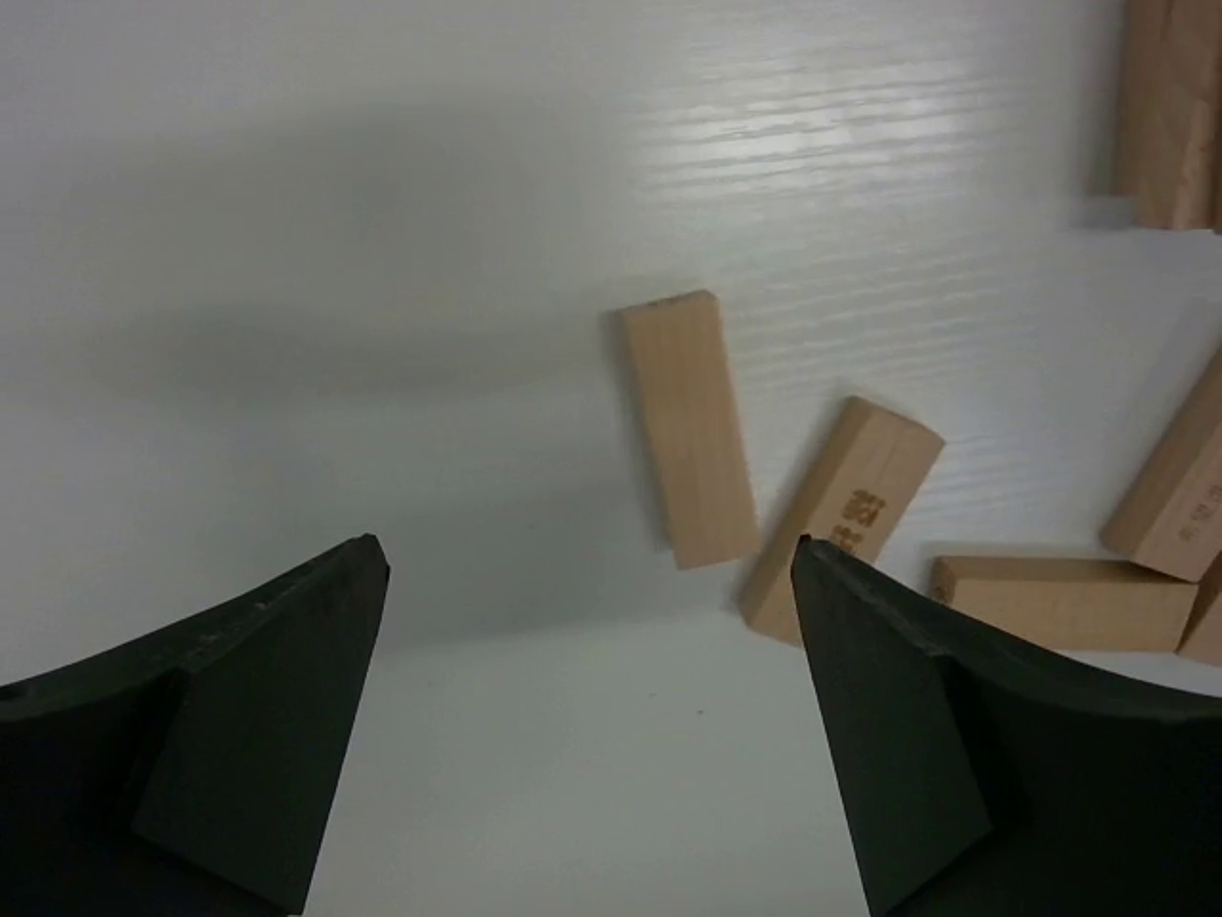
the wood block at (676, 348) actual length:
75 millimeters.
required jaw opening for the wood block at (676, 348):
24 millimeters.
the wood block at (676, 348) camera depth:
195 millimeters.
